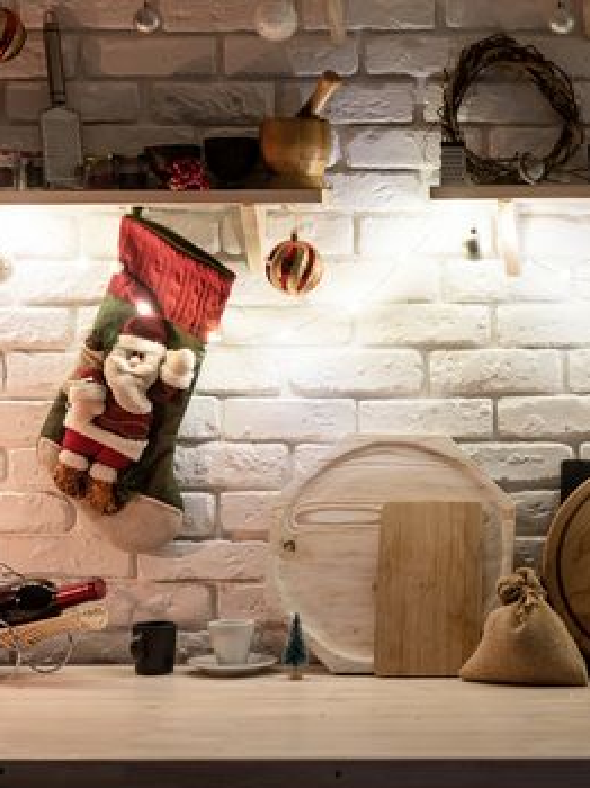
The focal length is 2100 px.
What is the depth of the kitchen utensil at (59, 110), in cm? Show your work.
Edges: (49, 11), (65, 189)
True size ≈ 30.2 cm
Apparent size = √((65 − 49)² + (189 − 11)²) = 179 px
Distance from the camera = focal length × true size ÷ apparent size = 2100 × 30.2 ÷ 179 = 354.3 cm
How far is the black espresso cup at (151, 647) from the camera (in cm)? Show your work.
Edges: (154, 620), (154, 676)
True size ≈ 9.6 cm
Apparent size = 676 − 620 = 56 px
Distance from the camera = focal length × true size ÷ apparent size = 2100 × 9.6 ÷ 56 = 360.0 cm
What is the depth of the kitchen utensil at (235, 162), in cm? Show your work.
Edges: (204, 161), (261, 161)
True size ≈ 9.5 cm
Apparent size = 261 − 204 = 57 px
Distance from the camera = focal length × true size ÷ apparent size = 2100 × 9.5 ÷ 57 = 350.0 cm
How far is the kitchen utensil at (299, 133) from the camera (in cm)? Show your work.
Edges: (327, 70), (312, 189)
True size ≈ 20.0 cm
Apparent size = √((327 − 312)² + (189 − 70)²) = 120 px
Distance from the camera = focal length × true size ÷ apparent size = 2100 × 20.0 ÷ 120 = 350.0 cm
